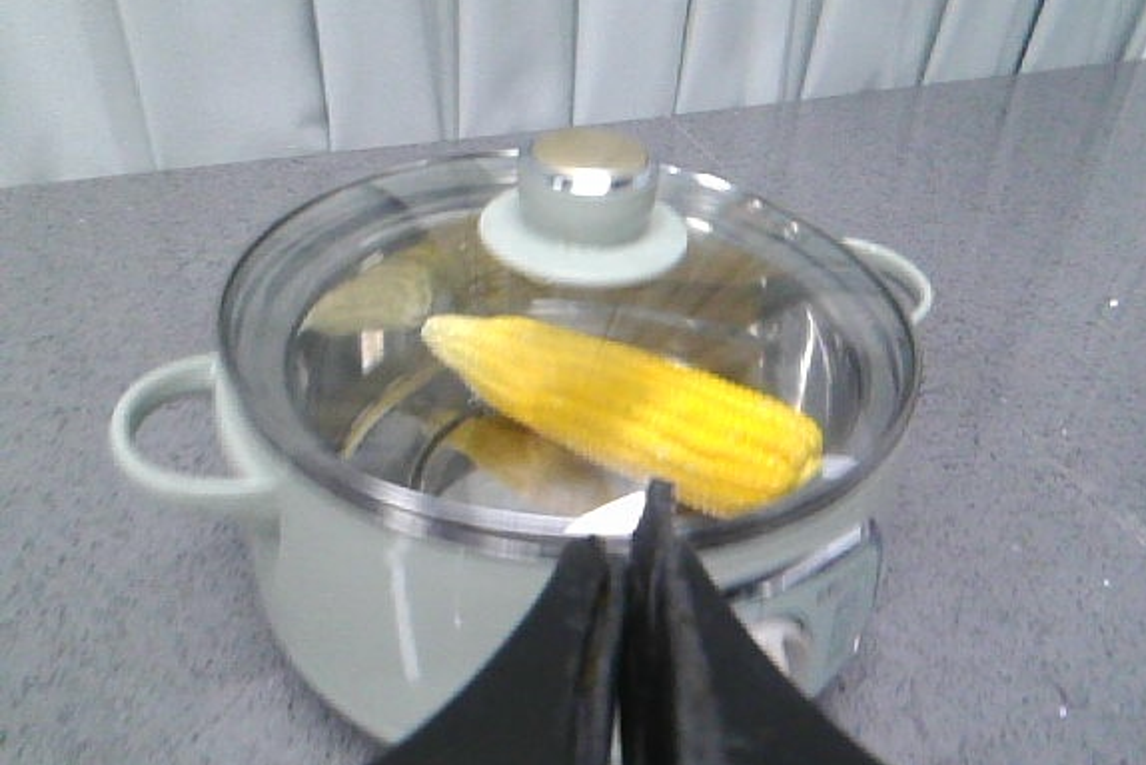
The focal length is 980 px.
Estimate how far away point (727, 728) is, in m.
0.076
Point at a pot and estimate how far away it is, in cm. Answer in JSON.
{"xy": [406, 516], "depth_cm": 26.3}
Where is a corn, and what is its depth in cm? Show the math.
Location: (649, 416)
Opposite edges: (594, 462), (640, 349)
Apparent size = sqrt((640 - 594)^2 + (462 - 349)^2) = 122 px
Real size: about 4.1 cm
Depth = focal length * real size / apparent size = 980 * 4.1 / 122 = 32.9 cm
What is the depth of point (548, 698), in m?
0.082
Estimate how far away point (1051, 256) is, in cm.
69.4
